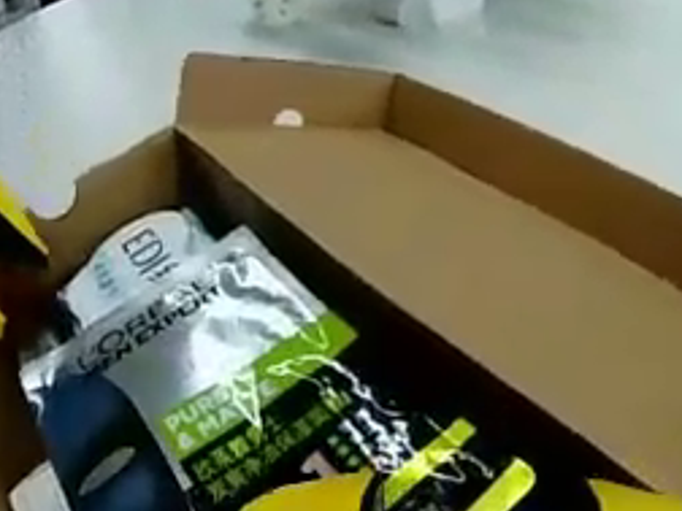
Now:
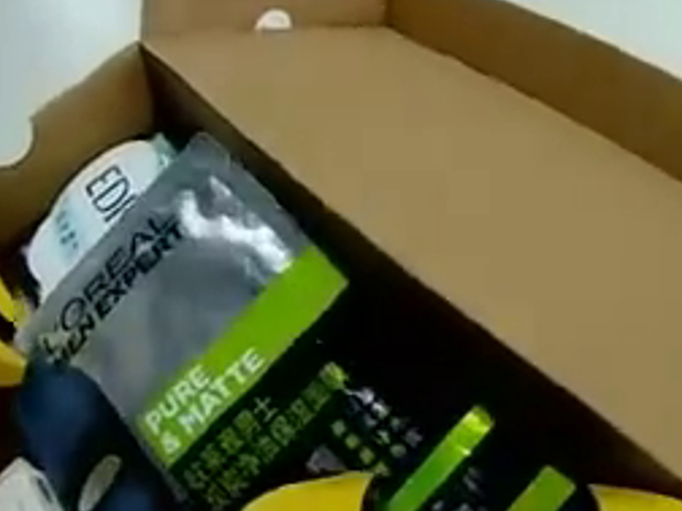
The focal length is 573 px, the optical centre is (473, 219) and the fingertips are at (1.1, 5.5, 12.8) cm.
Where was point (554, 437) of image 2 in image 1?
[538, 453]
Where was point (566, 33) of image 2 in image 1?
[538, 137]
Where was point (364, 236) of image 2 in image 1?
[370, 290]
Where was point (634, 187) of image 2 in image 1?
[591, 265]
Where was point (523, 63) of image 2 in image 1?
[501, 163]
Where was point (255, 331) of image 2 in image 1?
[272, 367]
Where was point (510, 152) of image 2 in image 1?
[486, 234]
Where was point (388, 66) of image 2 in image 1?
[384, 164]
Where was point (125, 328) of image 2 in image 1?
[157, 355]
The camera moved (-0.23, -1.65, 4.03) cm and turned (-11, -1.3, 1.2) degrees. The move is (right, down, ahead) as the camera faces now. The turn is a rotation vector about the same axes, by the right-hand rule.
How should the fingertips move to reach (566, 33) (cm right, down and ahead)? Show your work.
Same point in image 1: (538, 137)
Lens distortion: too large to triangulate
Depth by eye ≈ 25.1 cm
Right of the camera ≈ 4.3 cm
Down from the camera ≈ -8.6 cm
Offset = (right, down, depth) - fingertips = (4.3, -8.6, 25.1) - (1.1, 5.5, 12.8) = (3.2, -14.1, 12.3) cm
Between the fingers? no
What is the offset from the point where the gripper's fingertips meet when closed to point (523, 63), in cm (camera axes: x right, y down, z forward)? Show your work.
Same point in image 1: (501, 163)
Lens distortion: too large to triangulate
Depth by eye ≈ 27.0 cm
Right of the camera ≈ 2.4 cm
Down from the camera ≈ -7.6 cm
Offset = (right, down, depth) - fingertips = (2.4, -7.6, 27.0) - (1.1, 5.5, 12.8) = (1.3, -13.1, 14.2) cm
Between the fingers? no
